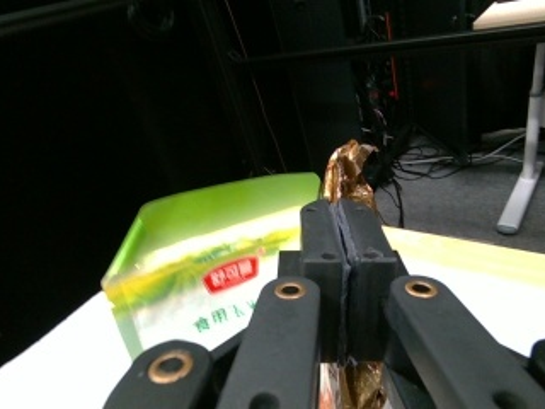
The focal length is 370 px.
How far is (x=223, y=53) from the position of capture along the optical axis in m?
1.326

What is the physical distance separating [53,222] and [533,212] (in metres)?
1.635

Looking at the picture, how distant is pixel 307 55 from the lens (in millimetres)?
1152

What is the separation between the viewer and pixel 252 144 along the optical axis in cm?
148.6

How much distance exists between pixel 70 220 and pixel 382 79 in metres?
1.524

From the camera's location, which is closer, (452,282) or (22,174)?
(452,282)

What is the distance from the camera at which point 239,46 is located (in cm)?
135.9

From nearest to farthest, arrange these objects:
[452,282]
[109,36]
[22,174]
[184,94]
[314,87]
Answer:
1. [452,282]
2. [22,174]
3. [109,36]
4. [184,94]
5. [314,87]

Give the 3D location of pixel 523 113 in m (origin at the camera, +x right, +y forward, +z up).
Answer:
(1.238, 1.720, 0.450)

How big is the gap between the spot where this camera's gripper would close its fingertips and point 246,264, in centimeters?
16.1

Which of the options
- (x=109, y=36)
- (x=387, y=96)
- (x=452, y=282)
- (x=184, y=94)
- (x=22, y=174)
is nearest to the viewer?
(x=452, y=282)

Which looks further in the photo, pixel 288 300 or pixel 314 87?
pixel 314 87

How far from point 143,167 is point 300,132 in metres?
0.666

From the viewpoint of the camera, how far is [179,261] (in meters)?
0.244

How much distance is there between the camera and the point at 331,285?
0.080 meters

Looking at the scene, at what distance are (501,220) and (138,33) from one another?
140.6 cm

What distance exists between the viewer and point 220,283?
10.19 inches

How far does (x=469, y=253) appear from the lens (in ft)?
1.363

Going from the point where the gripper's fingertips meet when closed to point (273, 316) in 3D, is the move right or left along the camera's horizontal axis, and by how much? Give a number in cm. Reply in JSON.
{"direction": "left", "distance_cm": 1.8}

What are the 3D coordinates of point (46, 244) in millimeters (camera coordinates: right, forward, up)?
(-659, 1132, -118)

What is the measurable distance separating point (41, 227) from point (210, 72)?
752 millimetres

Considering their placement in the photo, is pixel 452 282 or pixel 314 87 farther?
pixel 314 87

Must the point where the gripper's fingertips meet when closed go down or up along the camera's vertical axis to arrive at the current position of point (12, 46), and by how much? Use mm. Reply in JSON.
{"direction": "up", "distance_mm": 411}

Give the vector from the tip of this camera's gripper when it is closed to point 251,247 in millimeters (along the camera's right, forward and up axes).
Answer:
(-33, 153, -22)

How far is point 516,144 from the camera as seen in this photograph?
1699 mm

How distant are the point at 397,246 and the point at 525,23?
0.729 meters

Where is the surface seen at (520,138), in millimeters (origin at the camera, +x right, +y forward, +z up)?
(1200, 1691, 318)
